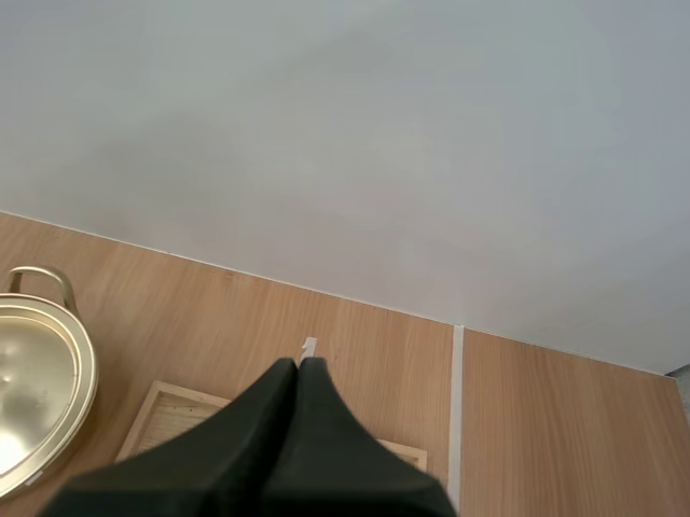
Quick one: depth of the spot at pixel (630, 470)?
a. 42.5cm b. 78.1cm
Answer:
a
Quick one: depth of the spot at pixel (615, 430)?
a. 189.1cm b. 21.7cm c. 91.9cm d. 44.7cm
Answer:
d
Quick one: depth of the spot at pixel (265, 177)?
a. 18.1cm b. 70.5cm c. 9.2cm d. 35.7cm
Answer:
d
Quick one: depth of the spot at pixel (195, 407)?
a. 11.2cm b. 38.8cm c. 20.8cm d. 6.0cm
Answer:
b
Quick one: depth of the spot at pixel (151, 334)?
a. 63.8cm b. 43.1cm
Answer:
b
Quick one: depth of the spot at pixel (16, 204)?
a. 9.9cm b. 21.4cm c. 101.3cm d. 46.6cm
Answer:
d
